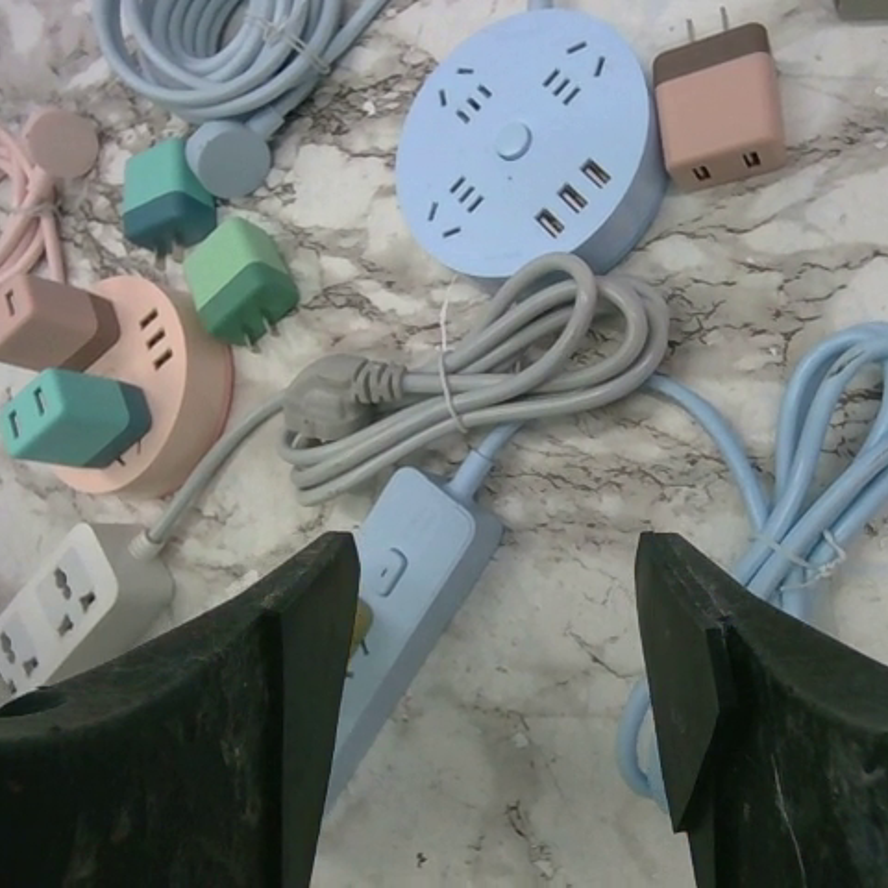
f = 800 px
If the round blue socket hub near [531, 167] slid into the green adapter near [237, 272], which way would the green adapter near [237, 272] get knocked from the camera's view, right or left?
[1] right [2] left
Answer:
[2] left
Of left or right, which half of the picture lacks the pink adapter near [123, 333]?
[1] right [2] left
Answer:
[1] right
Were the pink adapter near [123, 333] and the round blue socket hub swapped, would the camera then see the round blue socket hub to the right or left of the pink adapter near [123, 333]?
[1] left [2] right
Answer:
[1] left
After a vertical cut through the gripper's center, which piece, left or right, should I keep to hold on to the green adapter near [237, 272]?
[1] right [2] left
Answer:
[2] left
